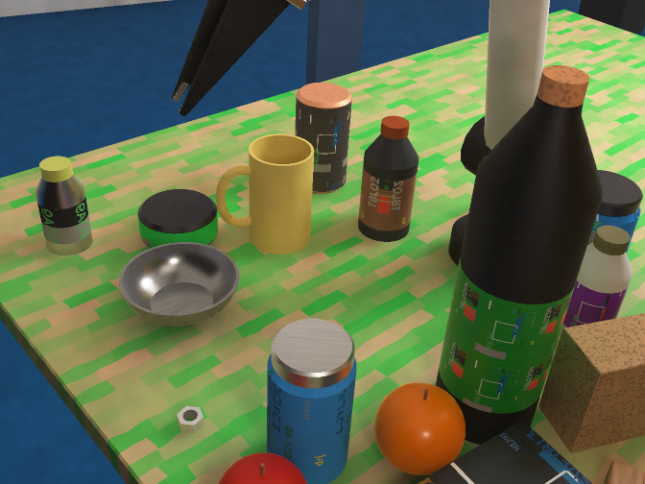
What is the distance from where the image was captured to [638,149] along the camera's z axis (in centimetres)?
107.1

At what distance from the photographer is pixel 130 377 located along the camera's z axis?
0.666 meters

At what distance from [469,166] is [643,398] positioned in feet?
0.946

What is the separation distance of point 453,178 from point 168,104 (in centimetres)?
178.9

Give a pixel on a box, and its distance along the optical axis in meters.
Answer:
[626, 377], 0.576 meters

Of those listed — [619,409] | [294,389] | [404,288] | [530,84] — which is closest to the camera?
[294,389]

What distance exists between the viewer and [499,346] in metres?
0.557

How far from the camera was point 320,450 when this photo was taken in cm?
54.9

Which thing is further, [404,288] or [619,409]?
[404,288]

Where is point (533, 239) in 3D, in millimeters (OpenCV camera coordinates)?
(142, -2, 498)

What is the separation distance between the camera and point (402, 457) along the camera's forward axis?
0.563 m

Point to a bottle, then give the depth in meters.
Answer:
[601, 278], 0.677 meters

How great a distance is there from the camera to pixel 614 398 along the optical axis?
0.587 m

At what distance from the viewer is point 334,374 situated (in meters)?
0.511

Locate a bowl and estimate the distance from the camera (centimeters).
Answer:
[179,282], 77.0 centimeters

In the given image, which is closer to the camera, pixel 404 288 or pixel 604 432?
pixel 604 432

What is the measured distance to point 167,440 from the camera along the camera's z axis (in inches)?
24.11

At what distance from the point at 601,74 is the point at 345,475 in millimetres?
973

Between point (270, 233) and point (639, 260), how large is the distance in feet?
1.388

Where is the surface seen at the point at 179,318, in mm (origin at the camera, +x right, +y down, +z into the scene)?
(-129, 69, 685)
